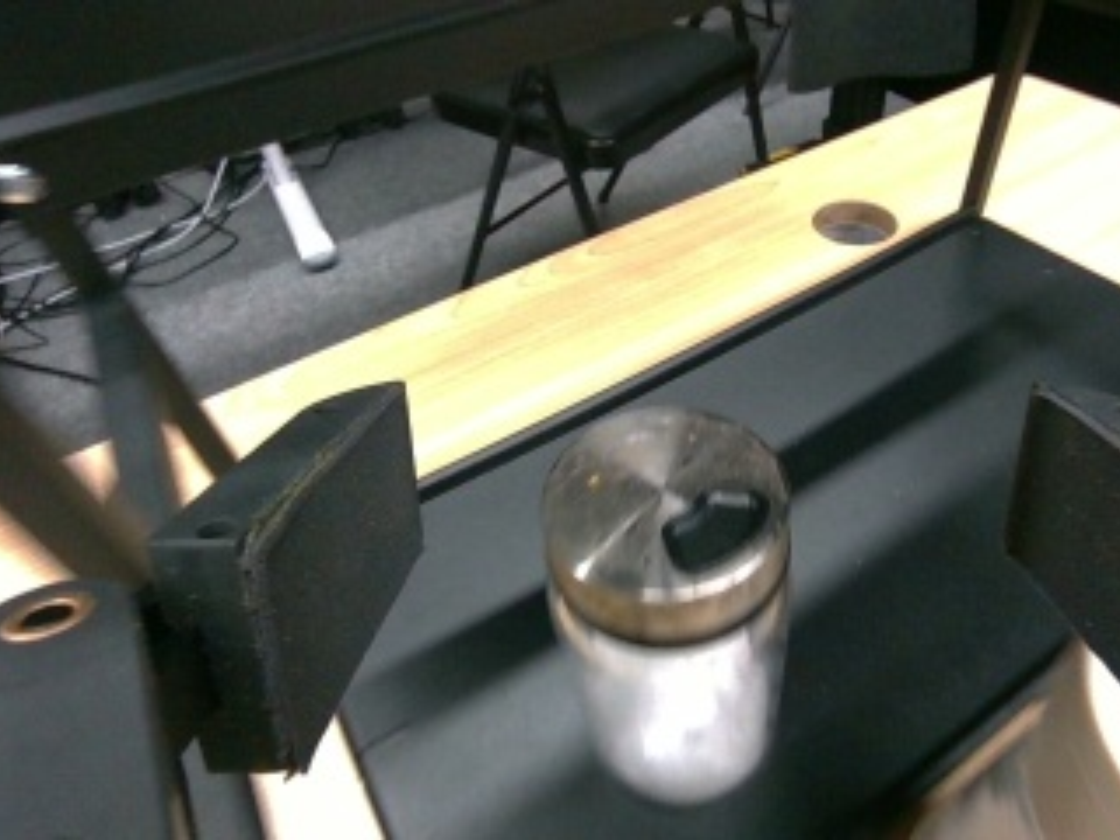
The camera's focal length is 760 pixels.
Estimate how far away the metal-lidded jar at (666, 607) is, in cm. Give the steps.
Actual span ≈ 4.9 cm
Edges: (551, 607), (785, 607)
Apparent span = 785 − 551 = 234 px
Depth = focal length × actual span ÷ apparent span = 760 × 4.9 ÷ 234 = 15.9 cm
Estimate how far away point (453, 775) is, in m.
0.205
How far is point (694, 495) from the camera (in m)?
0.155
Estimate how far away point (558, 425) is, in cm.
29.7
